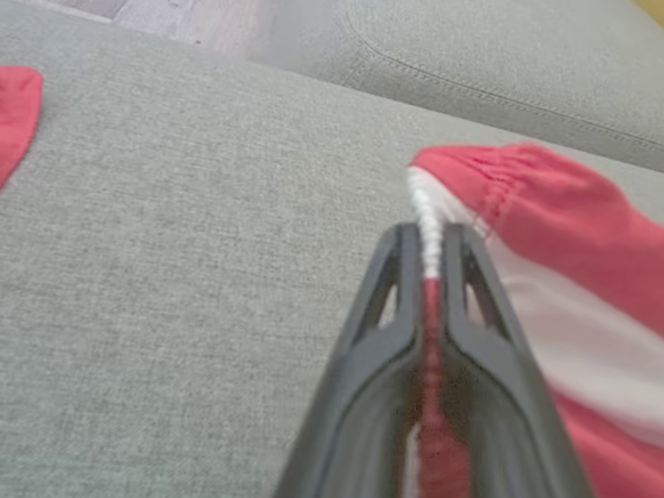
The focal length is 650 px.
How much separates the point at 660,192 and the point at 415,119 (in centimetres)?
16.7

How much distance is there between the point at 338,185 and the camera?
0.272m

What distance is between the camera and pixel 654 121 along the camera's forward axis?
0.591 m

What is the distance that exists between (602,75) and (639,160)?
3.74 inches

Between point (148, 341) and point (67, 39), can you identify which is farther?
point (67, 39)

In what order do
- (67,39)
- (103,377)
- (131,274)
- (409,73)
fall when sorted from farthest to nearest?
(409,73), (67,39), (131,274), (103,377)

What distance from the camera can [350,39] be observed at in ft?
1.841

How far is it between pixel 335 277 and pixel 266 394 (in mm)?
55

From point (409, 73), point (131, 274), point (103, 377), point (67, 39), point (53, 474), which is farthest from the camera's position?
point (409, 73)

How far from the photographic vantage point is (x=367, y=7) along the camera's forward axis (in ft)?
1.929

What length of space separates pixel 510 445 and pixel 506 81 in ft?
1.756

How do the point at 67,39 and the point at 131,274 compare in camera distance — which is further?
the point at 67,39

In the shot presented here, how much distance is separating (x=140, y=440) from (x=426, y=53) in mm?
453

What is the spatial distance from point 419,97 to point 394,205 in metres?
0.293

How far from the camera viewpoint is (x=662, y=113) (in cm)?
60.0

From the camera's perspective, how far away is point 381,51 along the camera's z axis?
0.545 m

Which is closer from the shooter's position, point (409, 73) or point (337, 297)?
point (337, 297)

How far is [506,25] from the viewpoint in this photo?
612 mm

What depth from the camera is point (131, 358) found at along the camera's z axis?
0.603 ft

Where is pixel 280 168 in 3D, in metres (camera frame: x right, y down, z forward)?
(-0.021, -0.033, 0.271)

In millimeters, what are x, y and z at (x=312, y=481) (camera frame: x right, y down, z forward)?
(-2, 22, 65)

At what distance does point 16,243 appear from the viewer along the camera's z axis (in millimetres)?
203

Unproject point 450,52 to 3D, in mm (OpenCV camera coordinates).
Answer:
(104, -174, 555)
